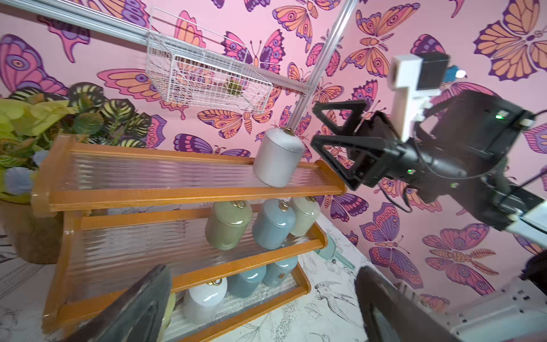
**Question:** Need depth of the white canister at (282,148) from the camera.
**Answer:** The depth is 11.9 in.

**Question:** Looking at the image, does the yellow-green canister at (304,205) sit to the right of the end effector?
**Answer:** Yes.

**Question:** how much left or right till im lined up with the white canister at (282,148)
**Answer:** 1.1 in to the right, more or less.

**Question:** How far must the arm move sideways so the gripper is aligned with the green canister at (230,216)?
**Answer:** Roughly 2.3 in to the left.

